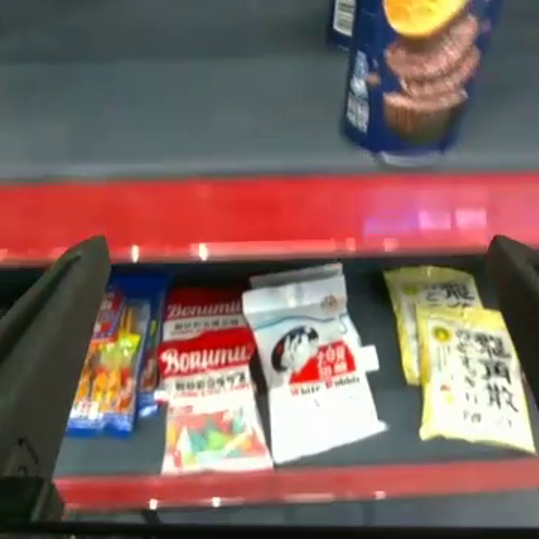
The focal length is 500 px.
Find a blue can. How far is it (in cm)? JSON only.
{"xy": [416, 68], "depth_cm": 22.5}
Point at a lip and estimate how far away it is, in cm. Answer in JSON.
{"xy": [273, 210], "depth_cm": 26.1}
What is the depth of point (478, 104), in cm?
30.0
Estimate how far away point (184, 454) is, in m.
0.57
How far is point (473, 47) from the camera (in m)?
0.22
